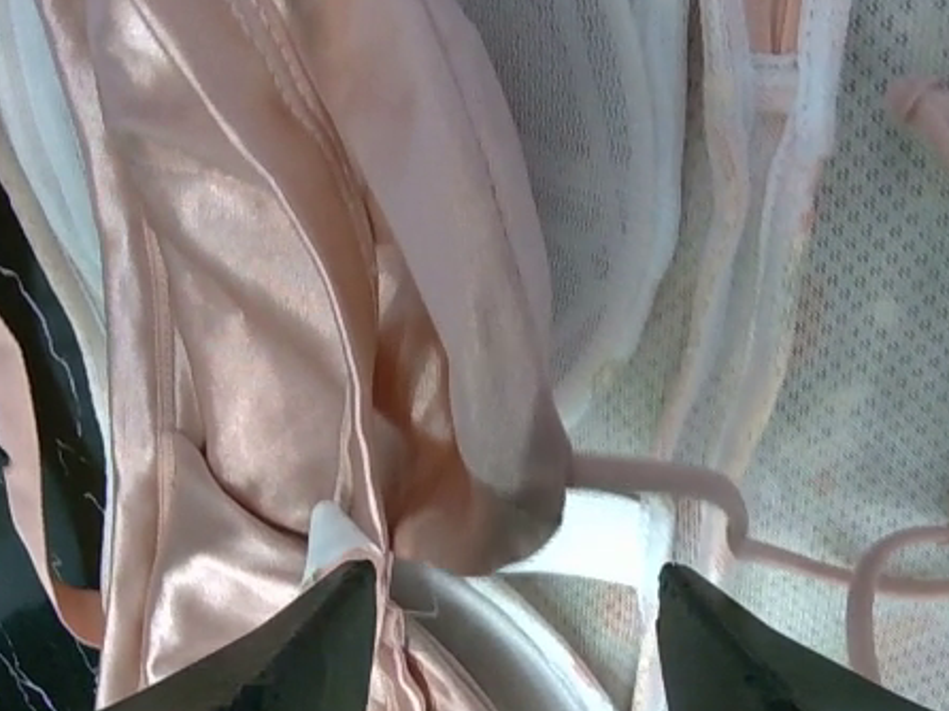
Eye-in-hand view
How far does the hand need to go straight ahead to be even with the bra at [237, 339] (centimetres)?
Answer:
The bra at [237, 339] is 4.8 centimetres ahead.
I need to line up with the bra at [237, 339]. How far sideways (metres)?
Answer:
My estimate is 0.055 metres left.
